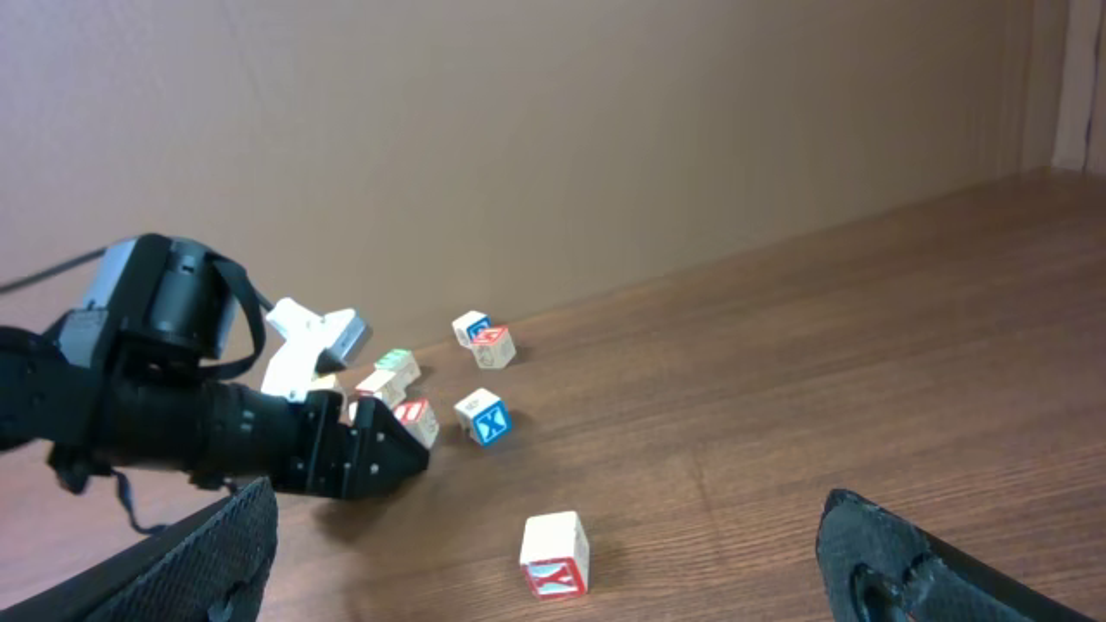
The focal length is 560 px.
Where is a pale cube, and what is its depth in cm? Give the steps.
Location: (555, 558)
Opposite edges: (521, 556), (588, 556)
Size in the image = 588 - 521 = 67 px
True size ≈ 3.5 cm
Distance = focal length × true size / size in the image = 560 × 3.5 / 67 = 29.3 cm
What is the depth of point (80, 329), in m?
0.283
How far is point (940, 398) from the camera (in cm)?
34.5
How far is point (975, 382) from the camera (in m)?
0.348
